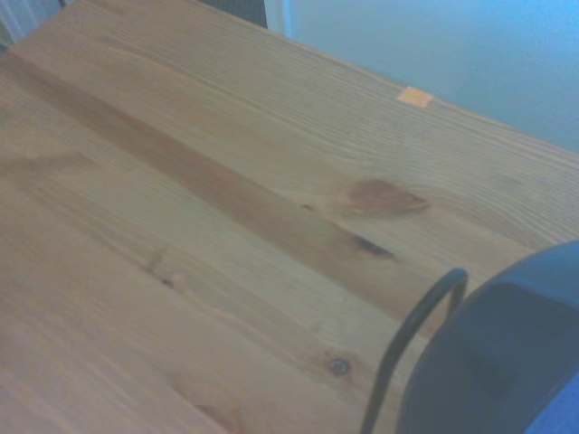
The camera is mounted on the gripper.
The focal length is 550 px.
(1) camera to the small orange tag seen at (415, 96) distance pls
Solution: Approx. 40.2 centimeters.
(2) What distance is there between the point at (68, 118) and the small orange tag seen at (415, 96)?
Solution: Approx. 25.6 centimeters.
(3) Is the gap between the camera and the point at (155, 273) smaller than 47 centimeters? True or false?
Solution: True.
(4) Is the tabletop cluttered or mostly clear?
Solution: The tabletop is mostly clear.
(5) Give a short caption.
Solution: Knotty wooden tabletop seen from above
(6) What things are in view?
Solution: A wooden tabletop, a small orange tag at its edge, a pale wall, and a dark rounded object with a curved bar beside it.
